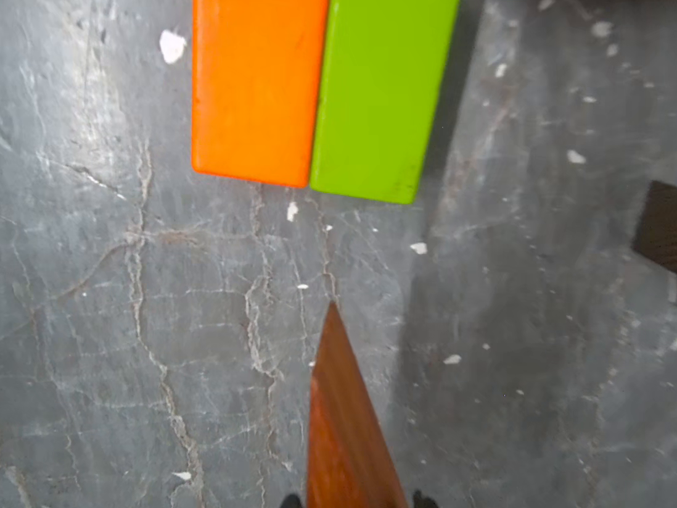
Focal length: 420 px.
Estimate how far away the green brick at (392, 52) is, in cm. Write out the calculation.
True span ≈ 2.8 cm
Opposite edges: (325, 44), (446, 59)
Apparent span = sqrt((446 - 325)^2 + (59 - 44)^2) = 122 px
Distance = focal length * true span / apparent span = 420 * 2.8 / 122 = 9.6 cm
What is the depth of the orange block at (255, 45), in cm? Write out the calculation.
True span ≈ 2.9 cm
Opposite edges: (192, 45), (322, 47)
Apparent span = sqrt((322 - 192)^2 + (47 - 45)^2) = 130 px
Distance = focal length * true span / apparent span = 420 * 2.9 / 130 = 9.4 cm
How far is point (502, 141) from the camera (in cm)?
13.8
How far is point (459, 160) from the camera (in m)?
0.14
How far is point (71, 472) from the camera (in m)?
0.17
